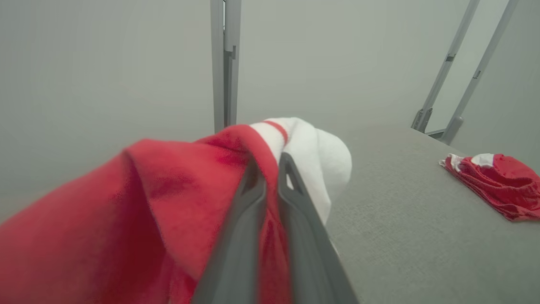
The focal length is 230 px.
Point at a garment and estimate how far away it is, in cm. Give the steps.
Location: (495, 175)
Edges: (488, 203), (522, 162)
Apparent size = √((522 − 488)² + (203 − 162)²) = 53 px
Physical size ≈ 8.9 cm
Depth = focal length × physical size ÷ apparent size = 230 × 8.9 ÷ 53 = 38.6 cm
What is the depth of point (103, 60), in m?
0.481
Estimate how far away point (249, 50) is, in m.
0.625
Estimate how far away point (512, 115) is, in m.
0.899
